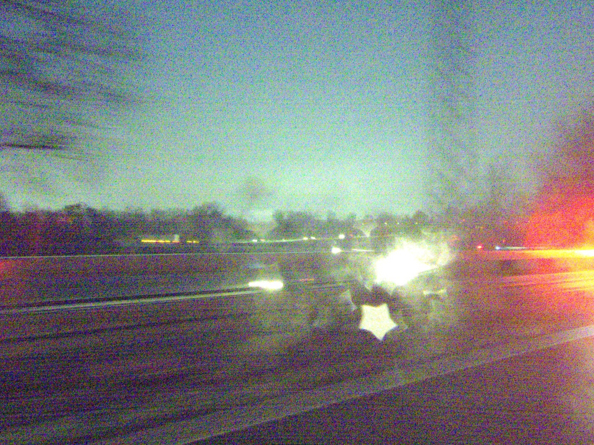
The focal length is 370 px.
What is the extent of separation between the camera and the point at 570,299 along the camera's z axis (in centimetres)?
769

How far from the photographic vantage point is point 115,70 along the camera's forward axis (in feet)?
4.21

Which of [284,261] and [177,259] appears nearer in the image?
[177,259]

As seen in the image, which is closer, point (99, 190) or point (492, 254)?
point (492, 254)

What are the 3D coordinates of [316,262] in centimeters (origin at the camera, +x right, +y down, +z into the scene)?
(23, 47, 444)

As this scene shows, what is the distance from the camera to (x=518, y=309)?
6.65 m

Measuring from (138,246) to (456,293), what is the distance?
4427 mm

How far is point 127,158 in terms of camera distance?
8.66 meters

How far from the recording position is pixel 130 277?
11.0ft

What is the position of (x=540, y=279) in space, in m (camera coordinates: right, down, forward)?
(4.48, 1.02, 6.71)

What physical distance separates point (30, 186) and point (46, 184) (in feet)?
2.39

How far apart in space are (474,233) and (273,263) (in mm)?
17716

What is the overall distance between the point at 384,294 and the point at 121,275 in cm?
315

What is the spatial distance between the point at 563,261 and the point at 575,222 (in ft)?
108

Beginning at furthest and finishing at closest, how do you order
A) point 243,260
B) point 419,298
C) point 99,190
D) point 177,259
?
point 99,190
point 419,298
point 243,260
point 177,259

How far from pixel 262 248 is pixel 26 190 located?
11.0m

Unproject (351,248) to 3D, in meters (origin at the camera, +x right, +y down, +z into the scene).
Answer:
(0.72, 0.33, 4.82)

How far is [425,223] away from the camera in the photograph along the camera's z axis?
800 inches

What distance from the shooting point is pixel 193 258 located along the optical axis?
372 cm

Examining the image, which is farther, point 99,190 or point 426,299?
point 99,190

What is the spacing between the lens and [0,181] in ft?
34.9

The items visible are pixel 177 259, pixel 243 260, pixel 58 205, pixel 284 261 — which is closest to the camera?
pixel 177 259

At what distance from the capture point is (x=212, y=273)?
3.77 m
